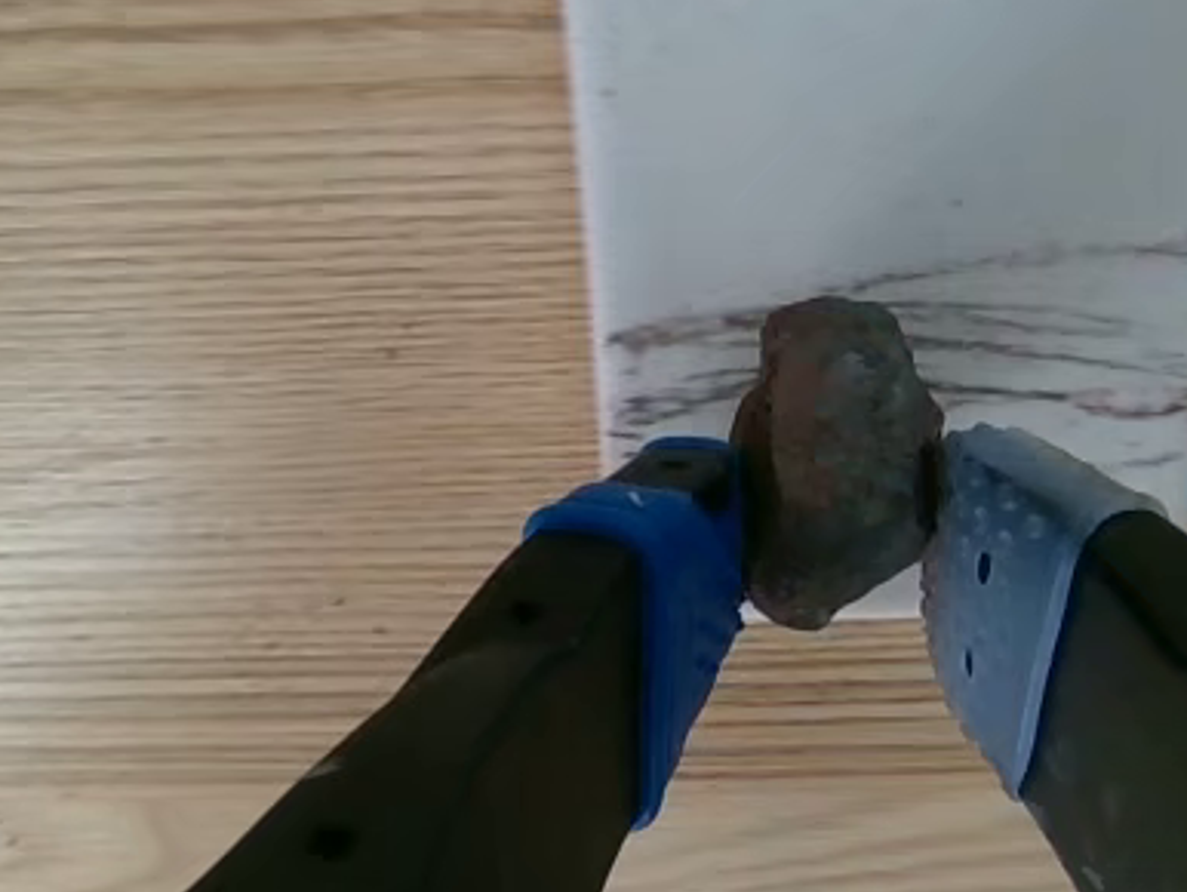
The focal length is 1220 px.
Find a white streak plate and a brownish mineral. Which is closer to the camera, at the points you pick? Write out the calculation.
White streak plate: at (917, 63), depth ≈ 10.5 cm
Brownish mineral: at (834, 407), depth ≈ 12.5 cm
Depths: 10.5 < 12.5
Closer: white streak plate
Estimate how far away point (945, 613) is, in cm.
13.6
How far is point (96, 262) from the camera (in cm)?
12.6
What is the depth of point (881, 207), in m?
0.11
